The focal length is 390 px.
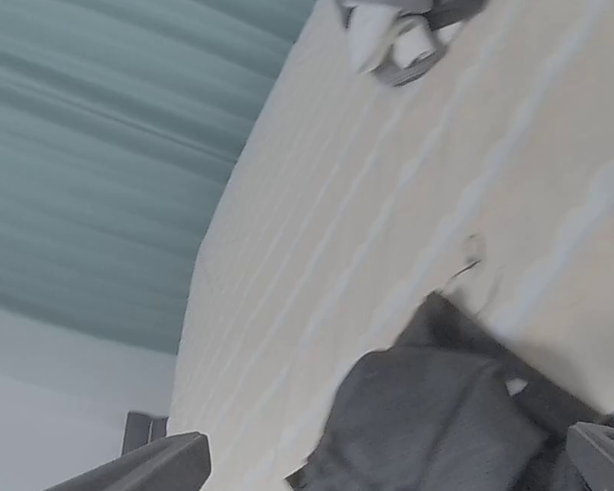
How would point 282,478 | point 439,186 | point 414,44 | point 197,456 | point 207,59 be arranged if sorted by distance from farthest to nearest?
point 207,59 → point 282,478 → point 414,44 → point 439,186 → point 197,456

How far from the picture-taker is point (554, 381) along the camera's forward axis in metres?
0.142

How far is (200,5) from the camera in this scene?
1.362 metres

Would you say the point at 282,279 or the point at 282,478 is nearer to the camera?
the point at 282,478

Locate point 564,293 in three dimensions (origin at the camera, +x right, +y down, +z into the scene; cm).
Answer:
(11.2, 2.2, 14.9)

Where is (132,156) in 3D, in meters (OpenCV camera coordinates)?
(-0.814, -0.400, 1.766)

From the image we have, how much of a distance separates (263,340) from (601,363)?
0.445 metres

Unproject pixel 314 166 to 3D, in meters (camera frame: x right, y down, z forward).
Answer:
(0.009, -0.111, 0.550)

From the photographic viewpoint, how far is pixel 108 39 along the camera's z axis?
1413 mm

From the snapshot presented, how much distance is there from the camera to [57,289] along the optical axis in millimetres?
2277

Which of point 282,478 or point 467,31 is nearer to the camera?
point 467,31

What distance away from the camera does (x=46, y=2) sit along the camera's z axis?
1.280 m

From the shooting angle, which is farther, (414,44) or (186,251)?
(186,251)

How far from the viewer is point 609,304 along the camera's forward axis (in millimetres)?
127

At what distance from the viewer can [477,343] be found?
183 millimetres

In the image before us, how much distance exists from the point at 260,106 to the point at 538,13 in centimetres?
155.2

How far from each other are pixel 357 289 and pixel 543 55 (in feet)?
0.732

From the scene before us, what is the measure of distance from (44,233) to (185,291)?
0.860 m

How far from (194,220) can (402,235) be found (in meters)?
1.857

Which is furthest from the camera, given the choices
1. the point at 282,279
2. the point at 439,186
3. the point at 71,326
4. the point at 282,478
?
the point at 71,326

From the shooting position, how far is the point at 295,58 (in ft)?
3.431

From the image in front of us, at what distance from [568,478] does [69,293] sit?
106.43 inches

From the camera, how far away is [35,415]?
7.434ft
